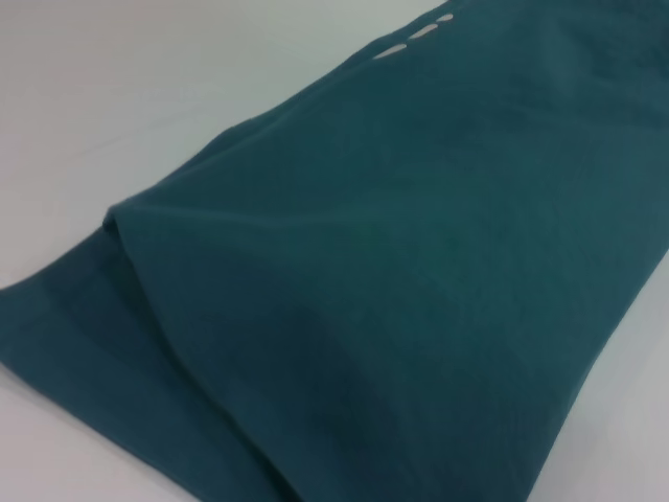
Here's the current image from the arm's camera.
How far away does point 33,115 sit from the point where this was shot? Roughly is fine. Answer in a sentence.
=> The depth is 40 centimeters.
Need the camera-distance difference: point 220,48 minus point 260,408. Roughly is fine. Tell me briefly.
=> 23 centimeters more distance.
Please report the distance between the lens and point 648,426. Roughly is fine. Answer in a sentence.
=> The depth is 25 centimeters.
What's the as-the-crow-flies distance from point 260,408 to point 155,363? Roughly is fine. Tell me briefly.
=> roughly 5 centimeters
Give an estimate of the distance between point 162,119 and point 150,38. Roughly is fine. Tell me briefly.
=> Estimated: 12 centimeters.
